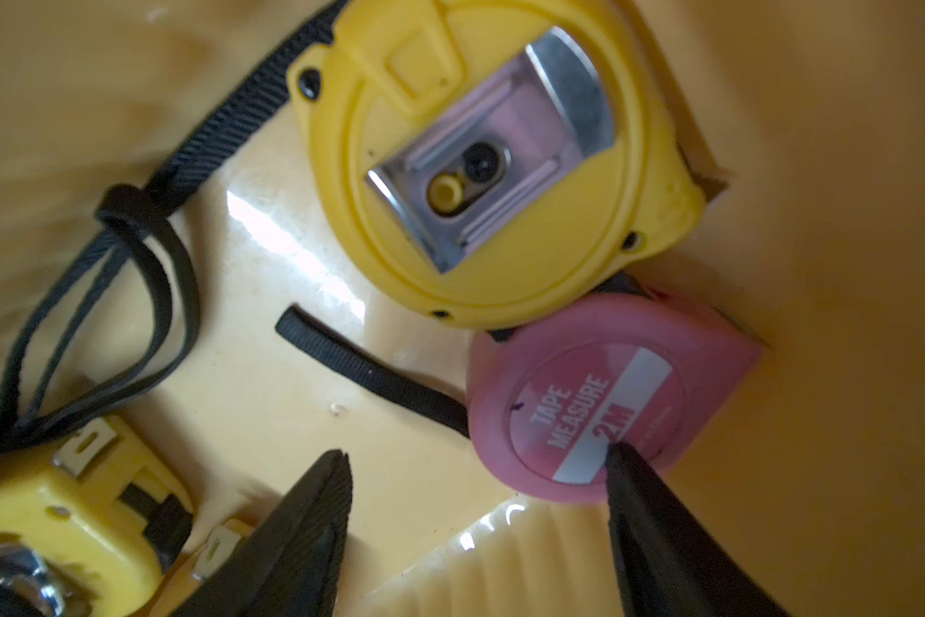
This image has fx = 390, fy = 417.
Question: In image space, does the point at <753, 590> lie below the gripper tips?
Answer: yes

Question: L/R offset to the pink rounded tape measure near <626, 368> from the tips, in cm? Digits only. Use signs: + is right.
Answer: 3.3

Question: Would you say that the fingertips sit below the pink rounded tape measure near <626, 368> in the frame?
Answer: yes

